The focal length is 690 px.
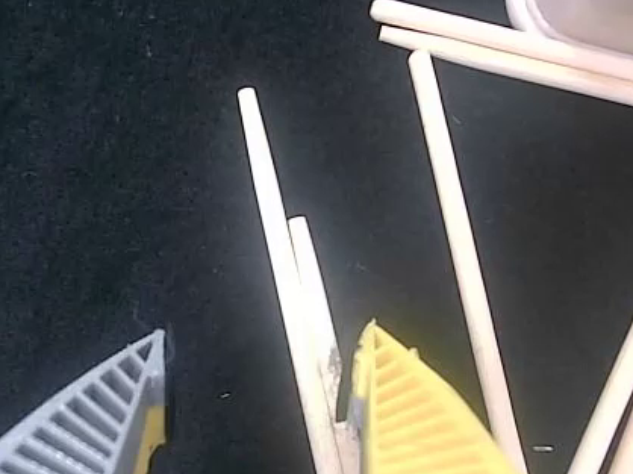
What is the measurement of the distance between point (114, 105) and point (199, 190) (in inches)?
1.25

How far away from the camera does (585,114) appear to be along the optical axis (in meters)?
0.192

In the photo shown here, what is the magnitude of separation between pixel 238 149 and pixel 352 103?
0.107 ft

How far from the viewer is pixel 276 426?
15.9 cm

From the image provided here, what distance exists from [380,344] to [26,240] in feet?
0.295

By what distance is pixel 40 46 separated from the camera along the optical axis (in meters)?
0.176

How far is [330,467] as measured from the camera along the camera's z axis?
15.5cm

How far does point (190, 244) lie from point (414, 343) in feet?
0.195

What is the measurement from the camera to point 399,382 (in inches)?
4.76

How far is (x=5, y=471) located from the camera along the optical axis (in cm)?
9.1

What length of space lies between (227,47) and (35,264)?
7.5cm

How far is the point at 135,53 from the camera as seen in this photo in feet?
0.587

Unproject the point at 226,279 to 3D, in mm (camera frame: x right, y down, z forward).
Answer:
(-22, 10, 167)

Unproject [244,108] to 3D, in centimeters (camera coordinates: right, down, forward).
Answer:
(-1.9, -3.3, 17.9)

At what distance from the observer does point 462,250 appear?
17.7cm

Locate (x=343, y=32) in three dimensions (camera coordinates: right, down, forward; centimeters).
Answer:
(0.7, -5.5, 18.9)

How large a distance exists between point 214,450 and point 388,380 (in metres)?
0.055

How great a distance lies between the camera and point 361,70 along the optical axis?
0.613 feet
